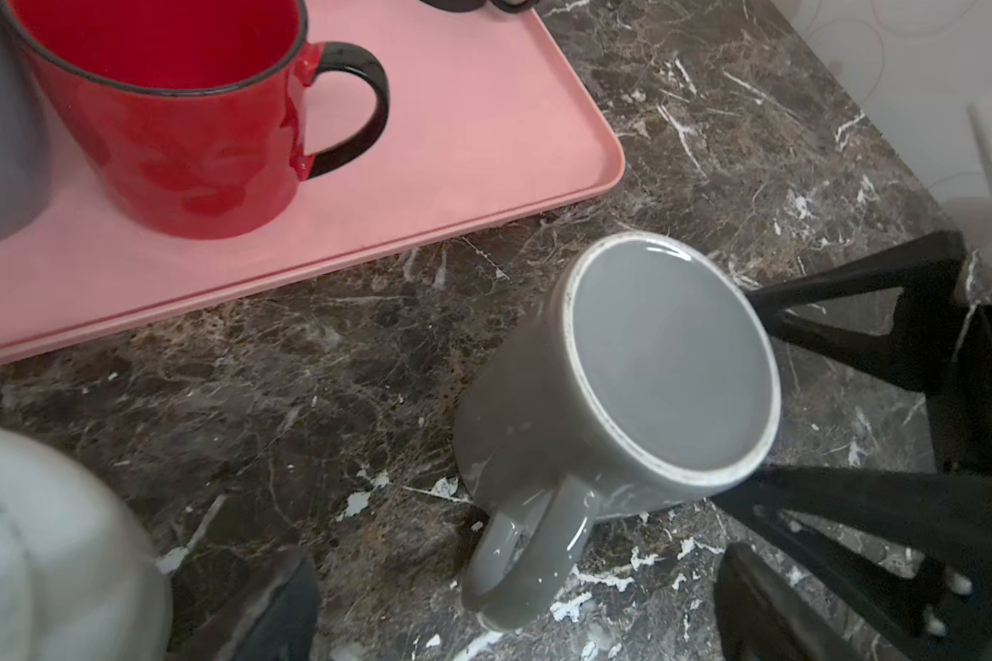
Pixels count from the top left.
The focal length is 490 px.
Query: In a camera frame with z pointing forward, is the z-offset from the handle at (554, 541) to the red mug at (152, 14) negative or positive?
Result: positive
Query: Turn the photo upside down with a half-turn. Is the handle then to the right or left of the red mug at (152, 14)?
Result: left
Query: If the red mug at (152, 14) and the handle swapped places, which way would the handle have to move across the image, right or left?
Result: left
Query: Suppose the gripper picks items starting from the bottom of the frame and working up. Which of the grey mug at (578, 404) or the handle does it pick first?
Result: the handle
